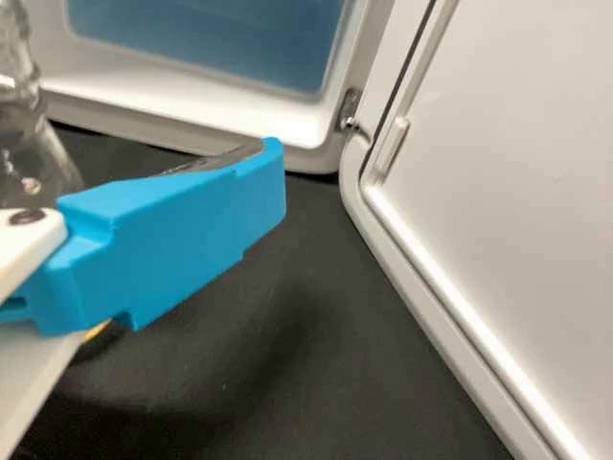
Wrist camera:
Q: what is distance between the incubator seen at (192, 96) and the flask seen at (29, 144)
(A) 18 cm
(B) 35 cm
A: A
Q: Less than 30 cm from the camera: is that where the flask seen at (29, 144) is?
(A) No
(B) Yes
A: B
Q: How far would I have to move to get from the spot at (158, 77) to the spot at (305, 327) in a straight line?
(A) 23 cm
(B) 9 cm
(C) 14 cm
A: A
Q: Guess how far the incubator seen at (192, 96) is from the lens.
(A) 32 cm
(B) 11 cm
(C) 19 cm
(D) 7 cm
A: A
Q: How far away from the viewer does the spot at (474, 118) sit?
(A) 35 cm
(B) 20 cm
A: B
Q: What's the range from the camera to the spot at (431, 426)?
(A) 9 cm
(B) 13 cm
(C) 30 cm
(D) 20 cm
A: D
Q: Estimate the true distance between the spot at (474, 118) and the spot at (363, 139).
(A) 8 cm
(B) 4 cm
A: A
Q: The spot at (305, 327) — depth?
(A) 42 cm
(B) 22 cm
A: B
